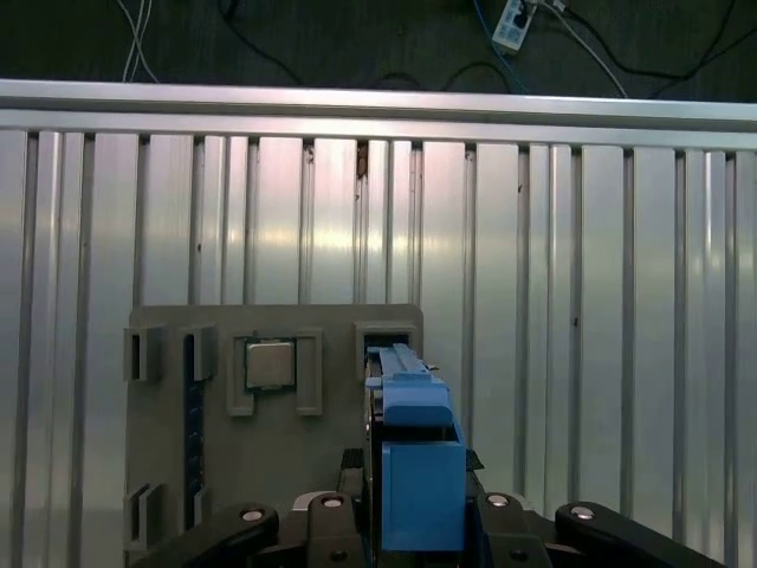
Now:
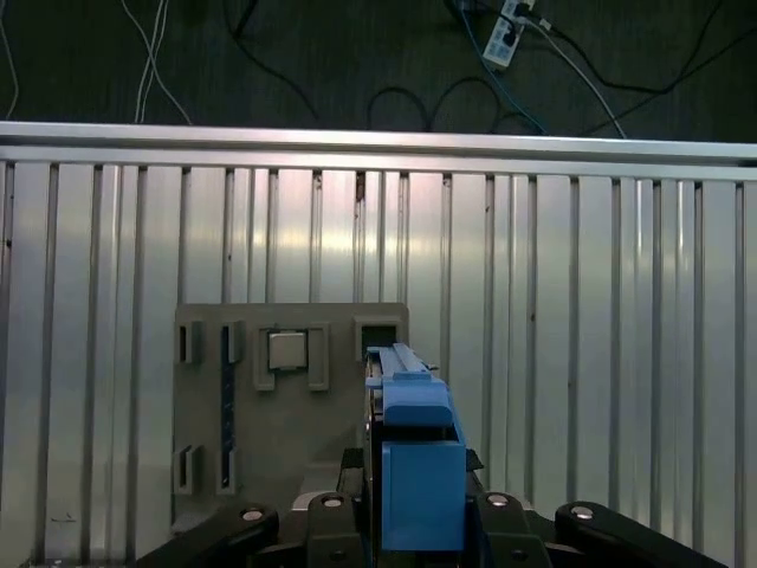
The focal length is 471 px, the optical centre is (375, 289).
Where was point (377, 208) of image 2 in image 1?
[384, 187]
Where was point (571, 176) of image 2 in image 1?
[625, 148]
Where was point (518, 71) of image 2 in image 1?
[530, 55]
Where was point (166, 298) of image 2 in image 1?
[118, 300]
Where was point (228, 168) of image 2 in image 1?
[197, 136]
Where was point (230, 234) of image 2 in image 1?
[199, 220]
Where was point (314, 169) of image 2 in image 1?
[304, 138]
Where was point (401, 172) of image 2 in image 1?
[413, 141]
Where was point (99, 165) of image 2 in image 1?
[35, 131]
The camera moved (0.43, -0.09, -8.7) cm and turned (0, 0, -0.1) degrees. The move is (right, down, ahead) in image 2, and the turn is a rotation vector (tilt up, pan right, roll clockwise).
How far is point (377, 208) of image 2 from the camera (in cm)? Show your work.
Match in image 1: (384, 187)
Lens distortion: small
Corrected for the turn = (384, 187) rotated by (0, 0, 0.1) degrees = (384, 187)
Parallax in y = 187 - 208 = -21 px
Pixels from centre = 187 - 289 = -102 px
Depth = (focal length × move down - pixels from centre × move ahead) / parallax = (471 × (-0.09) - (-102) × (-8.7)) / (-21) = (-42.39 - 887.4) / (-21) = -929.79 / (-21) = 44.3 cm
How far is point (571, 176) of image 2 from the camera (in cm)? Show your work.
Match in image 1: (625, 148)
Lens distortion: small
Corrected for the turn = (625, 148) rotated by (0, 0, 0.1) degrees = (625, 148)
Parallax in x = 625 - 571 = 54 px
Pixels from centre = 625 - 375 = 250 px
Depth = (focal length × move right - pixels from centre × move ahead) / parallax = (471 × 0.43 - 250 × (-8.7)) / 54 = (202.53 - (-2175)) / 54 = 2377.53 / 54 = 44.0 cm
